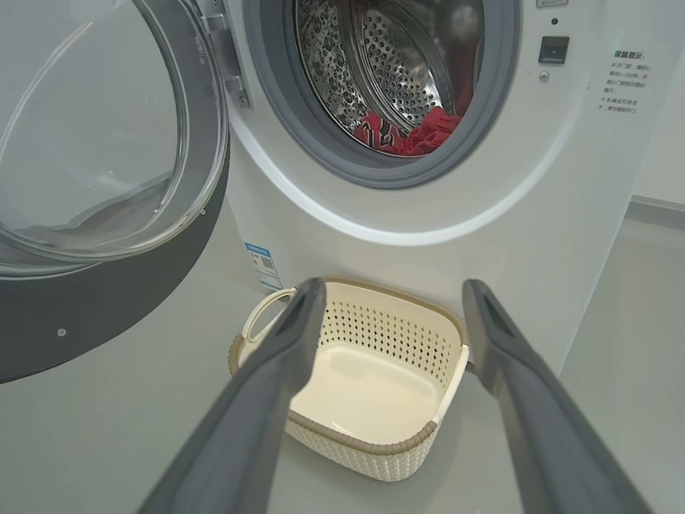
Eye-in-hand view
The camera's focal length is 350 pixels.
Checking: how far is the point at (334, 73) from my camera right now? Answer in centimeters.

72.1 cm.

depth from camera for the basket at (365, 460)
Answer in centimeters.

37.9 cm.

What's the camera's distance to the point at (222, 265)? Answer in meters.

0.886 m.

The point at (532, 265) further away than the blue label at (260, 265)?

Nope.

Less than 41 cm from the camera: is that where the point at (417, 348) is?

Nope.

